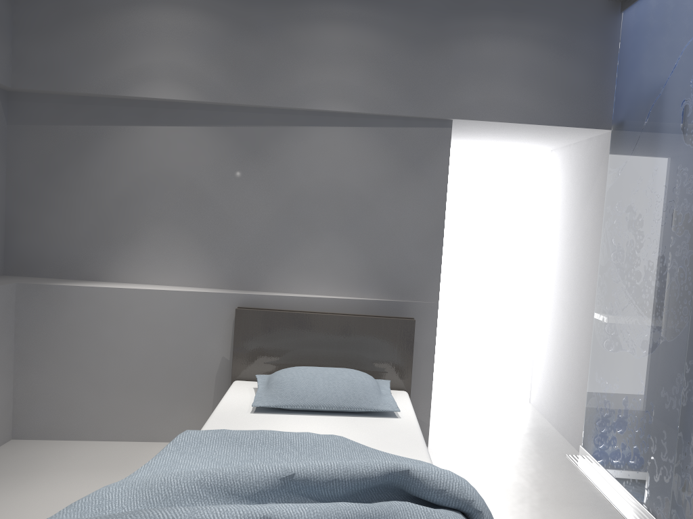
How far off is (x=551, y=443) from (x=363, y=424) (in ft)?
5.68

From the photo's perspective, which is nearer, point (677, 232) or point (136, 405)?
point (677, 232)

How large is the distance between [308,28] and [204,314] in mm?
1767

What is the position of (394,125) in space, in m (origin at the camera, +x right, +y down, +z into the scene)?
(0.28, -0.80, 3.57)

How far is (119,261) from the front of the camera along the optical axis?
3.62 meters

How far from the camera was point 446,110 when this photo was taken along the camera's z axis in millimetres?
3529

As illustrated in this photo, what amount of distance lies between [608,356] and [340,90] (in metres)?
2.16

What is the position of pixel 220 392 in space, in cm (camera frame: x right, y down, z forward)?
(-74, 78, 353)

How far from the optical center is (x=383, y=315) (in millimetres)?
3499

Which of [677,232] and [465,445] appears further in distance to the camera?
[465,445]

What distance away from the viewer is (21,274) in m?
3.63

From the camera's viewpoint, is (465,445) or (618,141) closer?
(618,141)

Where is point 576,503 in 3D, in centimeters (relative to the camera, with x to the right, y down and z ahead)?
(118, 125, 307)

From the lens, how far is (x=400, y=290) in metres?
3.64

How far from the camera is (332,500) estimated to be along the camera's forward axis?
6.36 feet

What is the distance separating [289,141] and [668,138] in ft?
6.62

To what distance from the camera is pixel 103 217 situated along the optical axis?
361 cm

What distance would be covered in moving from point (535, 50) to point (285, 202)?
172 centimetres

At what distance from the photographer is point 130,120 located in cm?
357

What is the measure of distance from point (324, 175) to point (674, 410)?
7.17 ft

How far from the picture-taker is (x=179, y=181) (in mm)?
3590
